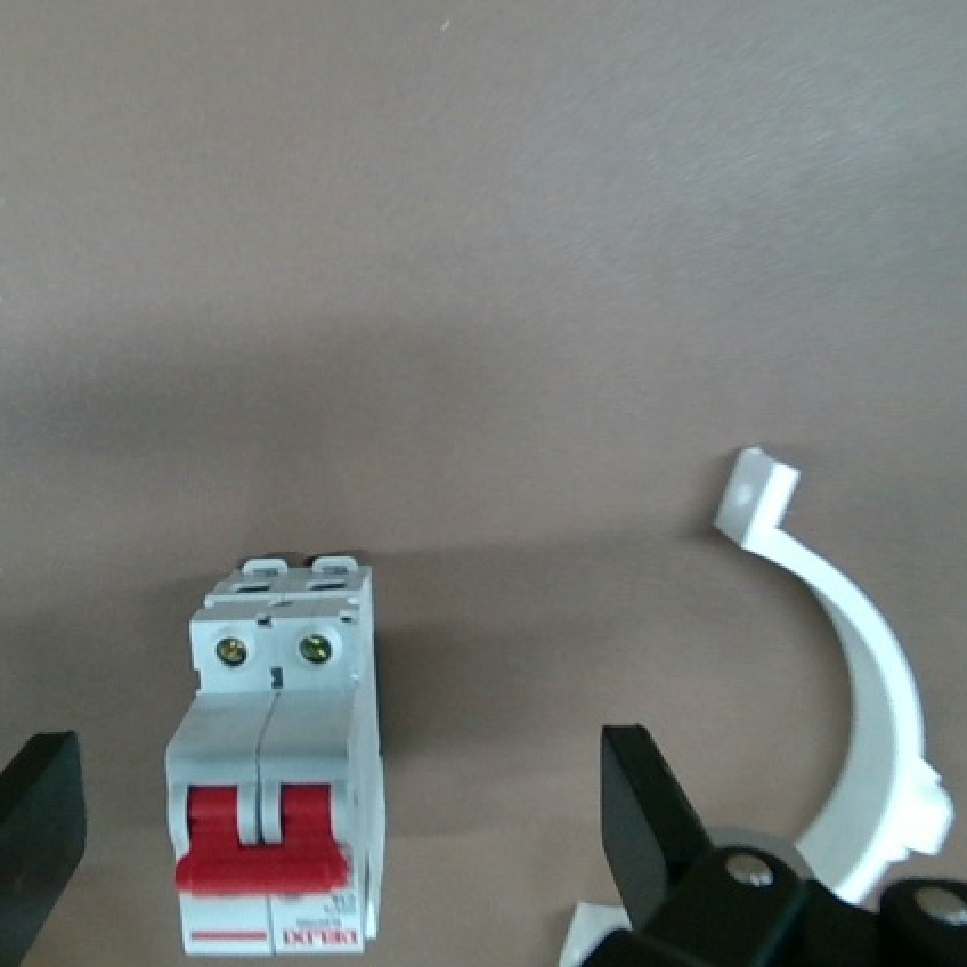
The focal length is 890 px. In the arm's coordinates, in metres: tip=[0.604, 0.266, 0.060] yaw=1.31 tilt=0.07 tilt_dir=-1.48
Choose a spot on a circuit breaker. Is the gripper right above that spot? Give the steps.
Circuit breaker: pixel (270, 785)
Where the gripper would land: (344, 733)
Error right in the picture ≈ -0.014 m
Error up in the picture ≈ -0.007 m
Picture right, in the arm's axes = (cos(yaw), sin(yaw)) = (cos(1.31), sin(1.31)) = (0.258, 0.966)
Picture up, in the arm's axes = (-sin(yaw), cos(yaw)) = (-0.966, 0.258)
Move = error right × picture right + error up × picture up = -0.014 × (0.258, 0.966) + (-0.007) × (-0.966, 0.258) = (0.003, -0.015) m
New position = tip + move = (0.604, 0.266) + (0.003, -0.015) = (0.607, 0.251) m
Length of the move = √(0.003² + (-0.015)²) = 0.015 m
Lined up (within 0.02 m)? 0.015 < 0.02, so yes
